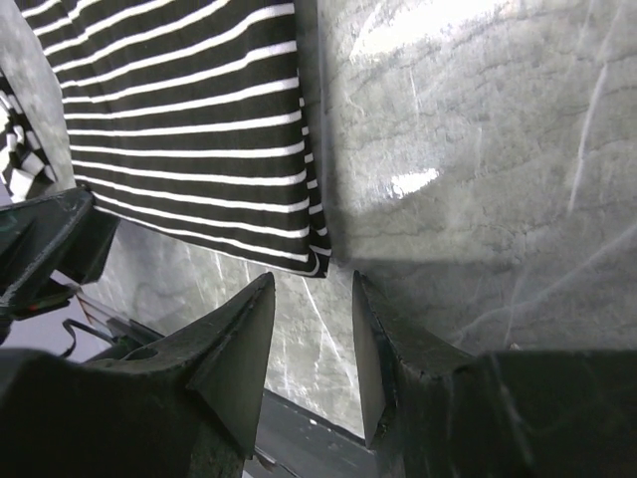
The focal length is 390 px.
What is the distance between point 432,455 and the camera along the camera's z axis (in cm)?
5.1

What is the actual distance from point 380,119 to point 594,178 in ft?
0.187

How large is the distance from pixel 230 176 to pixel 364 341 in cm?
8.7

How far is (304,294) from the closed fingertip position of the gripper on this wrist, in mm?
33

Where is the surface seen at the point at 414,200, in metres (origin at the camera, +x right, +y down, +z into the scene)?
(0.027, -0.011, 0.119)

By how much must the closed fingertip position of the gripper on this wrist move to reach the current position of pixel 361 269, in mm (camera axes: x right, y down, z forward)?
(19, -6, -2)

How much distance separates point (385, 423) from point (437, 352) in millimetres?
17

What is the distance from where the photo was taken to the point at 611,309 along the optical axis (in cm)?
9.2

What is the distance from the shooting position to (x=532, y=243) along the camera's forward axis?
9.9cm

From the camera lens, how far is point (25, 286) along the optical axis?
24.0 centimetres

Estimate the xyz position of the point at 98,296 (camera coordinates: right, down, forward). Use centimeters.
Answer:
(-31.8, 8.3, 54.1)

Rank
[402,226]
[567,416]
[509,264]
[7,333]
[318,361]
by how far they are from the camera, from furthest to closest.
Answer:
[7,333], [318,361], [402,226], [509,264], [567,416]

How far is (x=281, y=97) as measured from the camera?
122mm

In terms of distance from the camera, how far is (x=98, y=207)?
0.266 metres

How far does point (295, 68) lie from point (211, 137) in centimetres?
5.3

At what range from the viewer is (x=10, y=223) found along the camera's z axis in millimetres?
248

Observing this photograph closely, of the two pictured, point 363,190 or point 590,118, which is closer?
point 590,118

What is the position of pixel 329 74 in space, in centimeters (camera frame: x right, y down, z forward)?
(0.1, -5.1, 12.1)

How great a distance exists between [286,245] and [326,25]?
74mm

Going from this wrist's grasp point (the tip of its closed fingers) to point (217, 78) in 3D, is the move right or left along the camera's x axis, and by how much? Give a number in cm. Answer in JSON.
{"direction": "left", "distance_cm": 3.4}

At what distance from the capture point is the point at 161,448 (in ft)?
0.191

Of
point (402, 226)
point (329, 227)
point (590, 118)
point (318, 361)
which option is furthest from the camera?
point (318, 361)

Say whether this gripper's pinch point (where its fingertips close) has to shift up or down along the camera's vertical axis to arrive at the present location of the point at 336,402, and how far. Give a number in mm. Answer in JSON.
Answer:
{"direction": "down", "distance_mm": 67}

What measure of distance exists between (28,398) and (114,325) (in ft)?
1.744

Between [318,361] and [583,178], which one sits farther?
[318,361]

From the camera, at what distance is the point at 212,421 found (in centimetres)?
7.4

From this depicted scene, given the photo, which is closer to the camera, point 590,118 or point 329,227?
point 590,118
